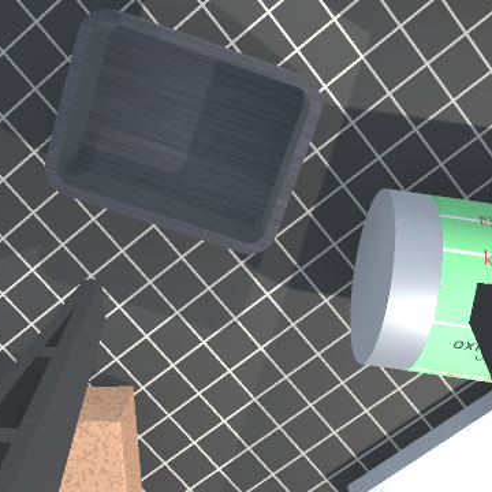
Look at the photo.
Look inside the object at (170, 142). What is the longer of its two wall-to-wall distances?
About 2.9 inches.
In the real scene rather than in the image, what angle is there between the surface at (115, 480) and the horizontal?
About 1°.
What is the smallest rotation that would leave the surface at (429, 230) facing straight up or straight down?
About 50°.
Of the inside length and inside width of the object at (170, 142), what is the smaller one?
About 2.2 inches.
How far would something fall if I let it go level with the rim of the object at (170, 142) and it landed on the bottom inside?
About 1.1 inches.
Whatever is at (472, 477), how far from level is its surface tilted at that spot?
About 0°.
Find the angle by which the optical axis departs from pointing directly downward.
About 16°.
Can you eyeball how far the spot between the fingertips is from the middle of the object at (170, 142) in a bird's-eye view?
About 1.7 inches.
